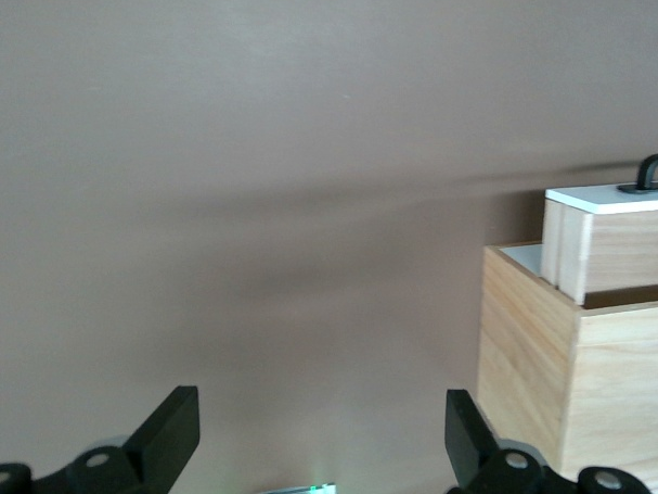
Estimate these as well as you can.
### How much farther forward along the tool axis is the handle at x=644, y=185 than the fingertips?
About 250 mm.

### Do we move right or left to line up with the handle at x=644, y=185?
Right.

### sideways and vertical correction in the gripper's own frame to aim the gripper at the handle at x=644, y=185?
296 mm to the right / 92 mm up.

